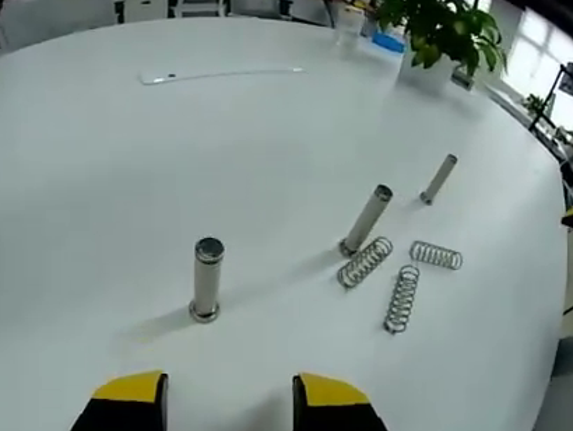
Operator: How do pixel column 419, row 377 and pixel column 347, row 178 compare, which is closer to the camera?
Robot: In the depth comparison of pixel column 419, row 377 and pixel column 347, row 178, the closer one is pixel column 419, row 377.
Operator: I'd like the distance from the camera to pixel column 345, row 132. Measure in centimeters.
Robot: Measured from the camera, pixel column 345, row 132 is 35.1 centimeters away.
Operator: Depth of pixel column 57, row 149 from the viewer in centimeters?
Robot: The picture puts pixel column 57, row 149 at a depth of 21.9 centimeters.
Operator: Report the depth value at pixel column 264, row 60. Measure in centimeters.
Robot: The picture puts pixel column 264, row 60 at a depth of 50.3 centimeters.
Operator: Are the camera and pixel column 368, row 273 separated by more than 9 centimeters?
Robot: Yes.
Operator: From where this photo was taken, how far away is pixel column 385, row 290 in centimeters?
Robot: Measured from the camera, pixel column 385, row 290 is 19.6 centimeters away.
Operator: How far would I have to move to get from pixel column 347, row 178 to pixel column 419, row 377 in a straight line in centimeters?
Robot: The actual distance between pixel column 347, row 178 and pixel column 419, row 377 is close to 18.4 centimeters.
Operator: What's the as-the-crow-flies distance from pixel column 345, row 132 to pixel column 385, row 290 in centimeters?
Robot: Going straight from pixel column 345, row 132 to pixel column 385, row 290 covers 21.8 centimeters.
